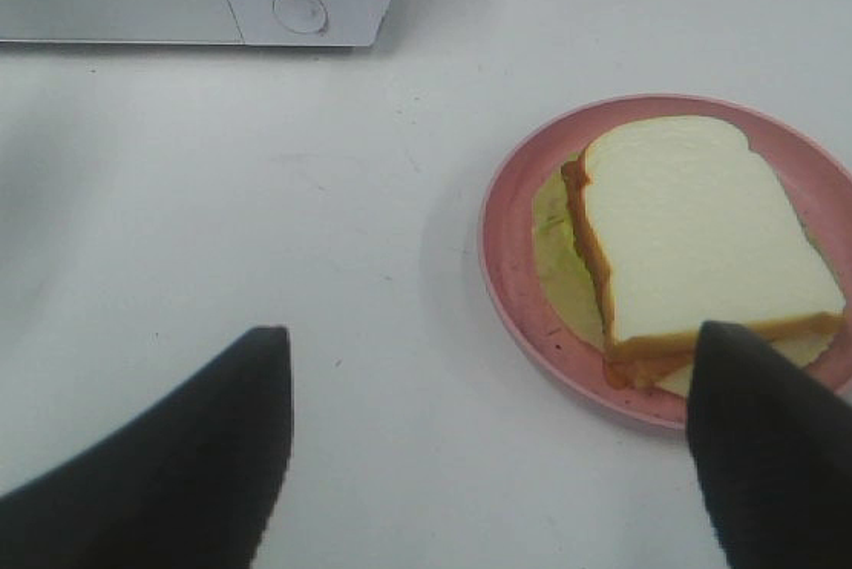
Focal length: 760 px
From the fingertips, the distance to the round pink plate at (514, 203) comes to 12.4 inches.
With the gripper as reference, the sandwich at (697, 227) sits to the right.
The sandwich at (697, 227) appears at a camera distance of 14.8 inches.
